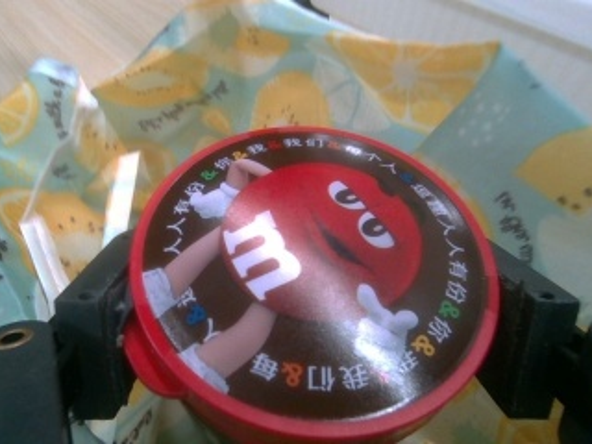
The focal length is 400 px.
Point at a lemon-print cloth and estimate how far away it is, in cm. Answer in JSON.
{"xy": [252, 65], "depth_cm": 15.6}
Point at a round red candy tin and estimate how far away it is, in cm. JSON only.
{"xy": [315, 282], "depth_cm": 7.2}
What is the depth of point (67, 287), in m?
0.071
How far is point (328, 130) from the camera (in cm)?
9.5
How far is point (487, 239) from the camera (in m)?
0.085
